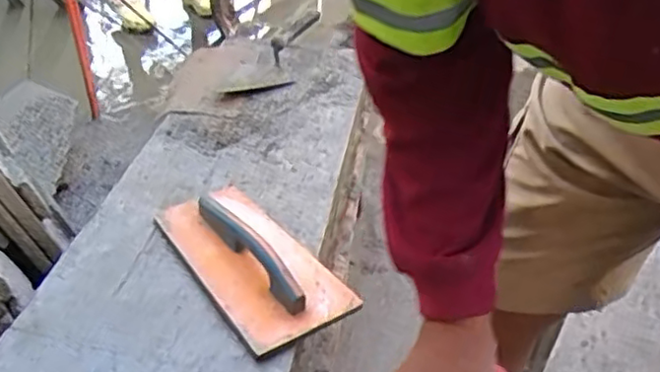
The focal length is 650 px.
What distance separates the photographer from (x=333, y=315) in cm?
80.9

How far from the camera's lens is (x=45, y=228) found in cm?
112.6

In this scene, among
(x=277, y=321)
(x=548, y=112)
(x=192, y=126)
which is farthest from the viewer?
(x=192, y=126)

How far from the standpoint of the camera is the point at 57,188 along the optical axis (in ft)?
5.072

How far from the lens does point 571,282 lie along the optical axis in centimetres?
71.6

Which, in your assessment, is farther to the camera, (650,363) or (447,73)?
(650,363)

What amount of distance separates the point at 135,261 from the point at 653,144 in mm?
632

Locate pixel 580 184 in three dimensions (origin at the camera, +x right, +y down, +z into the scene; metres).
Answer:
(0.234, -0.002, 0.641)

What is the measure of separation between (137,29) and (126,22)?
0.065 meters

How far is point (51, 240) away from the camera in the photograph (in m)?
1.139

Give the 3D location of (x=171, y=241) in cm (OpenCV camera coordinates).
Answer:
(-22.7, 7.9, 90.7)

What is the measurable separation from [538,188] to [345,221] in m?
0.590

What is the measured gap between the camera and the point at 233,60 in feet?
4.466

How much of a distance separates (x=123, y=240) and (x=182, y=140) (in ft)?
0.892

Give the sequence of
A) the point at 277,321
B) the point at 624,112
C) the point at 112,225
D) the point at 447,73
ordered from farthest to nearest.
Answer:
1. the point at 112,225
2. the point at 277,321
3. the point at 447,73
4. the point at 624,112

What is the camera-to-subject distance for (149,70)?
8.940ft

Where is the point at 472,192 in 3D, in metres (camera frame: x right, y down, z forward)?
(0.100, 0.005, 0.479)

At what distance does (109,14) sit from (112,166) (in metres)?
1.002

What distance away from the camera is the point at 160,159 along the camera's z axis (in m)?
1.076

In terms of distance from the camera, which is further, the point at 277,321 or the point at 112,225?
the point at 112,225

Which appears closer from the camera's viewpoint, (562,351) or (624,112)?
(624,112)

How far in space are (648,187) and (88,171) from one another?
144.9cm

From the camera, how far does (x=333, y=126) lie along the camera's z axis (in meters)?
1.208
